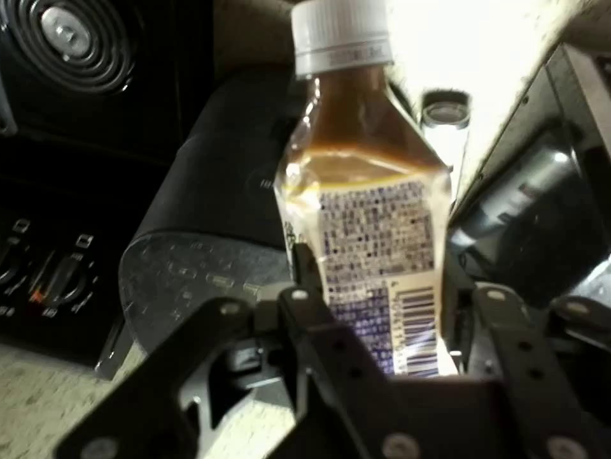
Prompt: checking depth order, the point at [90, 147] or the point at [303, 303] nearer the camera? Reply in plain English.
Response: Of the two, the point at [90, 147] and the point at [303, 303], the one nearest the camera is the point at [303, 303].

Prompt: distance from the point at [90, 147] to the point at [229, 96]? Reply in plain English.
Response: Measured in 3D, the distance from the point at [90, 147] to the point at [229, 96] is 0.227 m.

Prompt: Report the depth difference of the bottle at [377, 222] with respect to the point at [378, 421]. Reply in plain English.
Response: From the viewpoint, the bottle at [377, 222] is farther than the point at [378, 421] by approximately 0.071 m.

